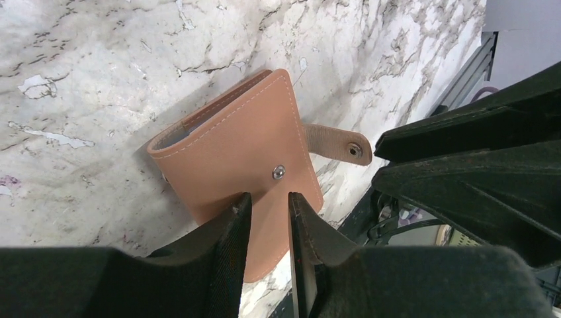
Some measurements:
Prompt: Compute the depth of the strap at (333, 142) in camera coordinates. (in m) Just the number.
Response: 0.167

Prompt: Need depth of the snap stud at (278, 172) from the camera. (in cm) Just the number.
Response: 15.5

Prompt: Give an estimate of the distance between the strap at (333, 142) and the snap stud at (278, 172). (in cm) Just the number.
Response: 3.8

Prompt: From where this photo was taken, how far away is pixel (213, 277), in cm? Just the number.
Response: 6.7

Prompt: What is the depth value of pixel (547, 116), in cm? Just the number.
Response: 12.1

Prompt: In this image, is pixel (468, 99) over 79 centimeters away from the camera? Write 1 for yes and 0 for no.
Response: 0

